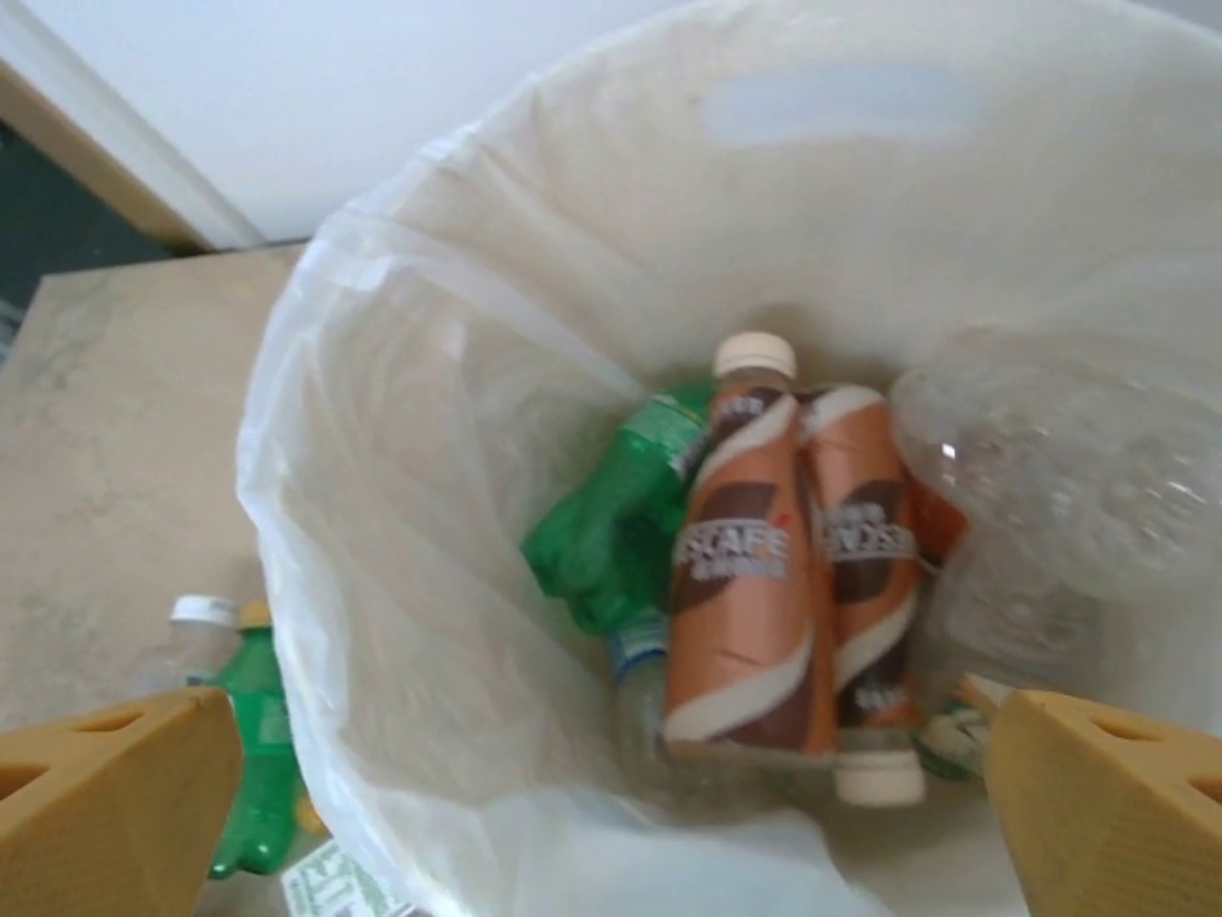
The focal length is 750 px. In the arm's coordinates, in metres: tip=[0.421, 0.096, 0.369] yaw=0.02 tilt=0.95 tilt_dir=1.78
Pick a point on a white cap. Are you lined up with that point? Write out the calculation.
White cap: pixel (753, 348)
Going straight down, the gripper lands at: (785, 803)
Error right in the picture ≈ 0.014 m (measured parallel to the ground, though from here the point appears left of the landing spot)
Error up in the picture ≈ 0.166 m
Picture right, in the arm's axes = (cos(yaw), sin(yaw)) = (cos(0.02), sin(0.02)) = (1.000, 0.020)
Picture up, in the arm's axes = (-sin(yaw), cos(yaw)) = (-0.020, 1.000)
Move = error right × picture right + error up × picture up = 0.014 × (1.000, 0.020) + 0.166 × (-0.020, 1.000) = (0.011, 0.166) m
Goal = tip + move = (0.421, 0.096) + (0.011, 0.166) = (0.432, 0.262) m
Distance to move = √(0.011² + 0.166²) = 0.166 m
Lined up (within 0.02 m)? 0.166 ≥ 0.02, so no
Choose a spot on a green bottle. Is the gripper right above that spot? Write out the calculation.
Green bottle: pixel (260, 830)
Going straight down, the gripper lands at: (785, 803)
Error right in the picture ≈ -0.296 m
Error up in the picture ≈ -0.014 m
Picture right, in the arm's axes = (cos(yaw), sin(yaw)) = (cos(0.02), sin(0.02)) = (1.000, 0.020)
Picture up, in the arm's axes = (-sin(yaw), cos(yaw)) = (-0.020, 1.000)
Move = error right × picture right + error up × picture up = -0.296 × (1.000, 0.020) + (-0.014) × (-0.020, 1.000) = (-0.296, -0.020) m
Goal = tip + move = (0.421, 0.096) + (-0.296, -0.020) = (0.125, 0.076) m
Distance to move = √((-0.296)² + (-0.020)²) = 0.297 m
Lined up (within 0.02 m)? 0.297 ≥ 0.02, so no
